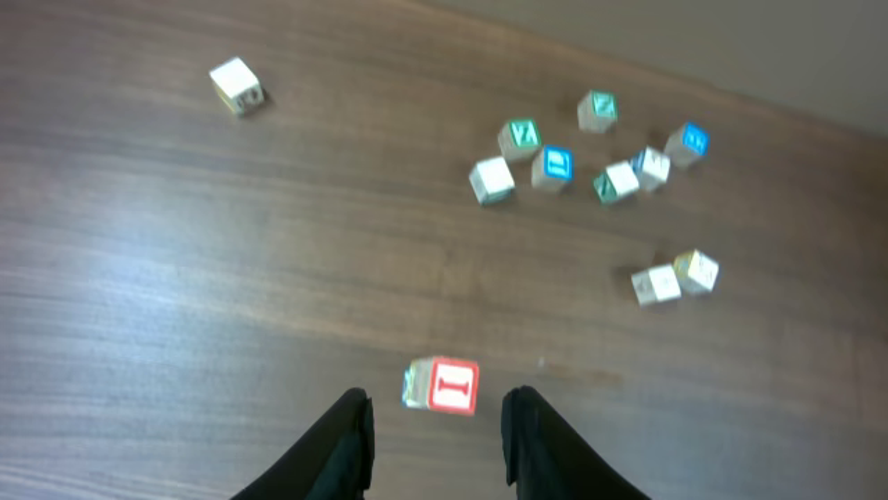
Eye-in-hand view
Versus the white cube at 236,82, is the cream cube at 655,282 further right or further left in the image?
right
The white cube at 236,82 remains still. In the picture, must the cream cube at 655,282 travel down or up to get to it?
up
